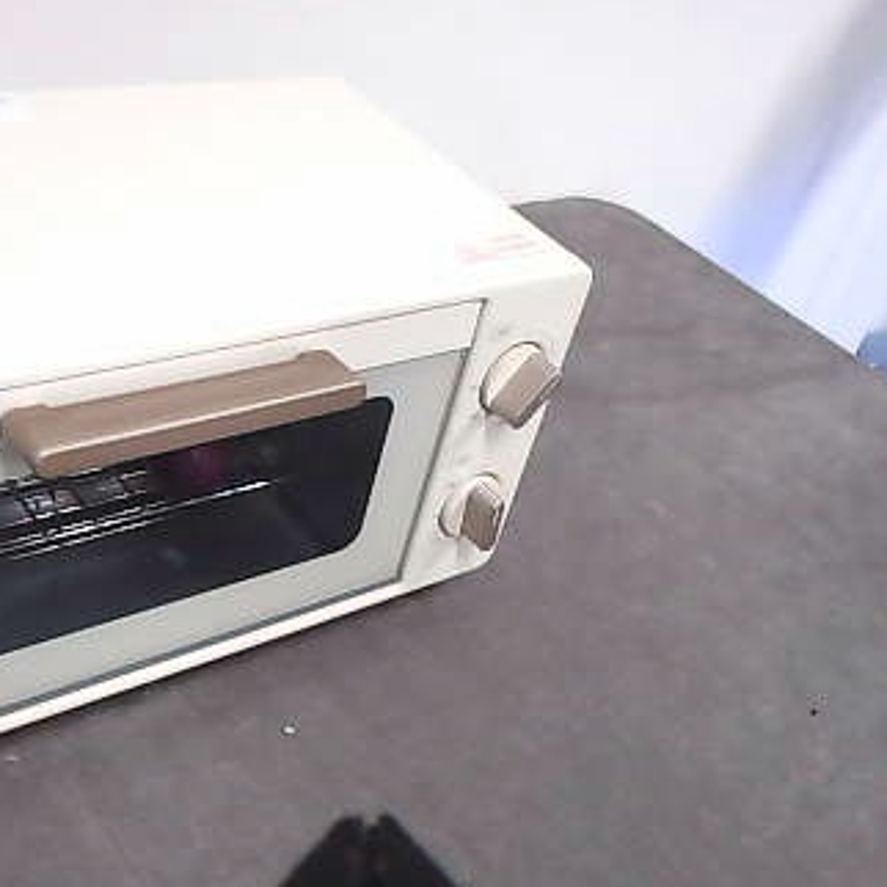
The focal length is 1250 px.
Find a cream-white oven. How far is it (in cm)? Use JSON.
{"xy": [34, 400], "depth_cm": 41.4}
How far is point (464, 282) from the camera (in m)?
0.51
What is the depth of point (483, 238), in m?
0.55
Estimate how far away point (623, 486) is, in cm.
80.0
